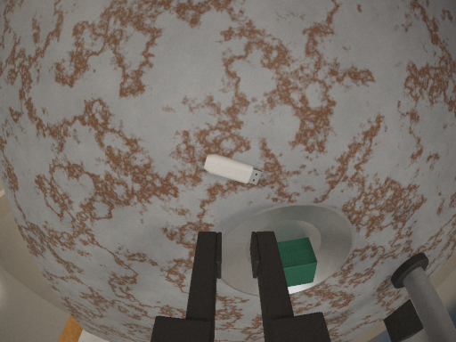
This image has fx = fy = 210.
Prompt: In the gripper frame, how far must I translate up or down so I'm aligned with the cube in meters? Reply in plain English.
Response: In the eye-in-hand camera, the up/down gap between the gripper's aim and the cube is 0.081 m down.

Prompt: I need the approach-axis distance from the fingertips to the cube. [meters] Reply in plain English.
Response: Looking down the gripper's axis, the fingertips are behind the cube by 0.044 m.

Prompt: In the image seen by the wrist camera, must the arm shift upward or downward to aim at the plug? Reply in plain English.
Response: In the wrist camera image, pointing straight at the plug requires the gripper to move up.

